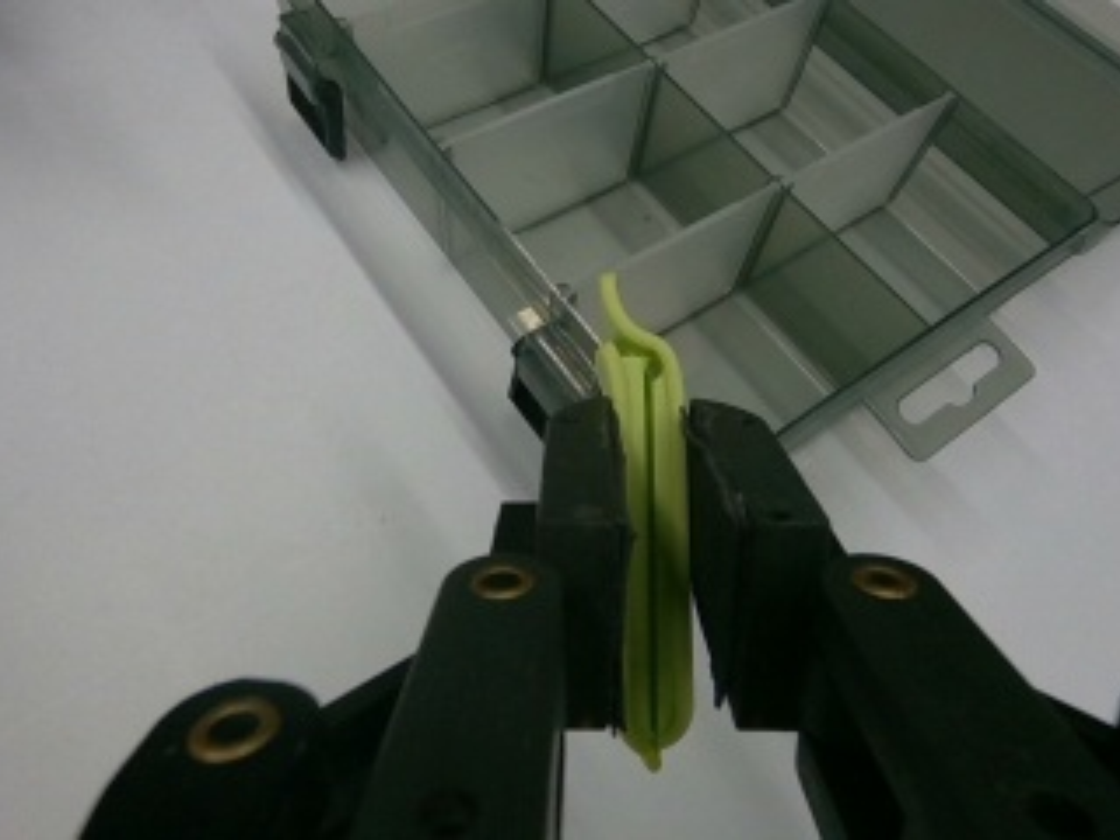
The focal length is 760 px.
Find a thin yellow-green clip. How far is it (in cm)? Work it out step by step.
Position in the image: (642, 383)
Opposite edges: (636, 325), (668, 747)
Size in pixels = √((668 - 636)² + (747 - 325)²) = 423 px
Actual size ≈ 4.7 cm
Distance = focal length × actual size / size in pixels = 760 × 4.7 / 423 = 8.4 cm
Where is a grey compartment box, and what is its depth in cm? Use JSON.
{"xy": [827, 166], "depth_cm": 18.4}
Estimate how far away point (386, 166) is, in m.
0.208
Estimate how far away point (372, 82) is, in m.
0.181
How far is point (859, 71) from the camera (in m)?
0.219
